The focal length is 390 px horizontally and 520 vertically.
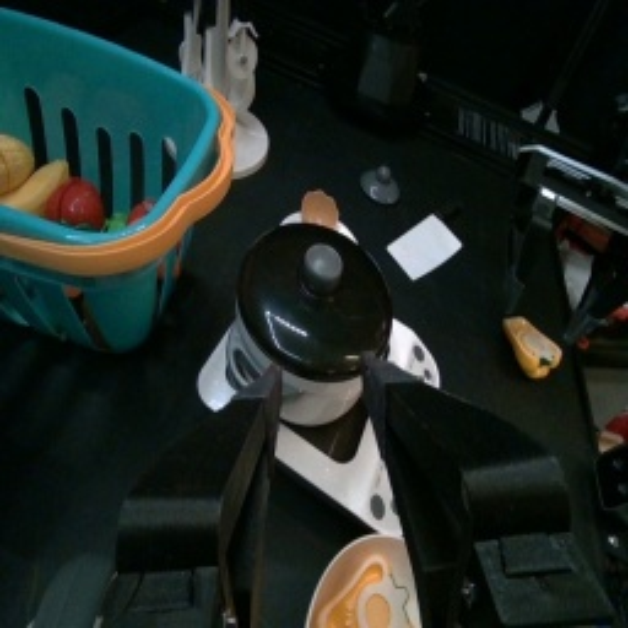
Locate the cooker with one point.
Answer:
(312, 300)

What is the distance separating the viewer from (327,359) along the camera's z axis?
0.224 m
